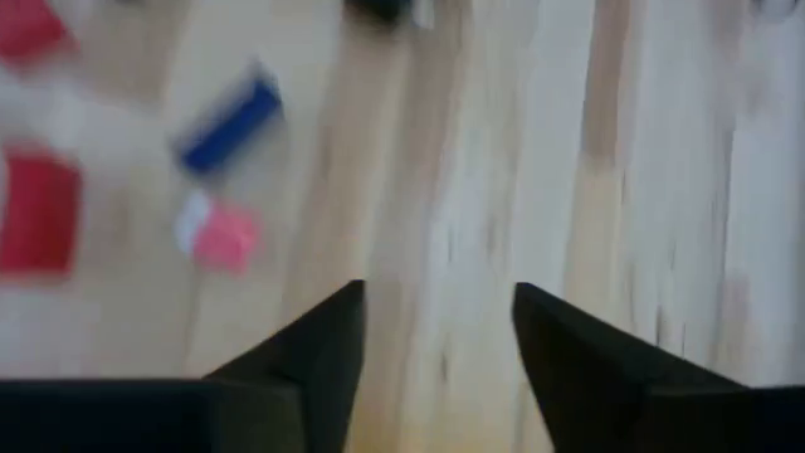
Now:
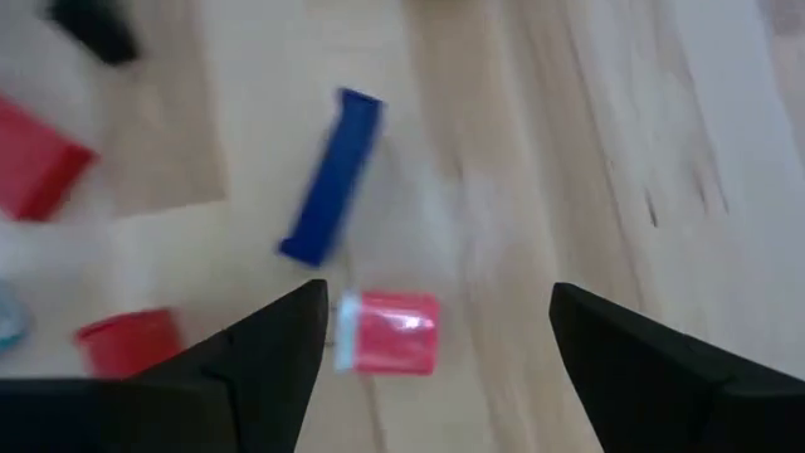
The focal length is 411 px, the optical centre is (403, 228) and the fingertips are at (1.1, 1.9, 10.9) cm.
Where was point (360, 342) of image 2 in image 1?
[199, 234]
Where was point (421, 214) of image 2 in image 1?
[287, 177]
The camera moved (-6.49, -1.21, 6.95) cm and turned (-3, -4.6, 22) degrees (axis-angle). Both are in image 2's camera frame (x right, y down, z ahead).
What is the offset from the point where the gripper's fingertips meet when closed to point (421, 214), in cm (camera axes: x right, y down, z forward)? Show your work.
In image 1: (287, 177)
Lens distortion: small
Without the rotation = (287, 177) rotated by (3, 4.6, -22) degrees = (306, 197)
Shift in x = 306 - 421 = -115 px
Pixels from centre = 306 - 403 = -97 px
Depth = (focal length * move right - pixels from centre * move ahead) / shift = (411 * (-6.49) - (-97) * 6.95) / (-115) = (-2667.39 - (-674.15)) / (-115) = -1993.24 / (-115) = 17.3 cm
Right of the camera = (x - centre x) * depth / focal length = (421 - 403) * 17.3 / 411 = 0.8 cm
Down from the camera = (y - centre y) * depth / focal length = (214 - 228) * 17.3 / 411 = -0.6 cm
From the fingertips = (right, down, depth) - fingertips = (0.8, -0.6, 17.3) - (1.1, 1.9, 10.9) = (-0.3, -2.5, 6.4) cm
Would the fingertips close on that exact spot? no
